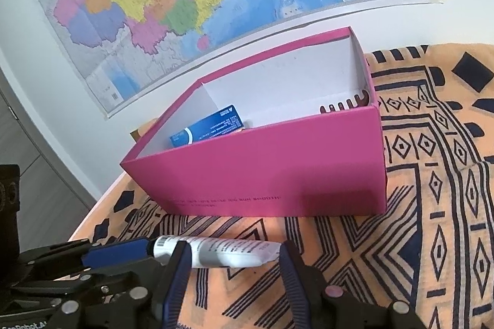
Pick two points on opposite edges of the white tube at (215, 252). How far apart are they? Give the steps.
True size ≈ 1.8 cm
Opposite edges: (215, 267), (216, 238)
Apparent size = √((216 - 215)² + (267 - 238)²) = 29 px
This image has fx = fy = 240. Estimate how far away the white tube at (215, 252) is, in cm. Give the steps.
Depth = focal length × true size / apparent size = 240 × 1.8 / 29 = 14.9 cm
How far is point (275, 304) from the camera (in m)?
0.17
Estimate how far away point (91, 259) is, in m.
0.15
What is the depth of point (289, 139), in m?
0.16
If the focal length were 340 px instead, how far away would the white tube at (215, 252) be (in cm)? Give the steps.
Depth = focal length × true size / apparent size = 340 × 1.8 / 29 = 21.1 cm
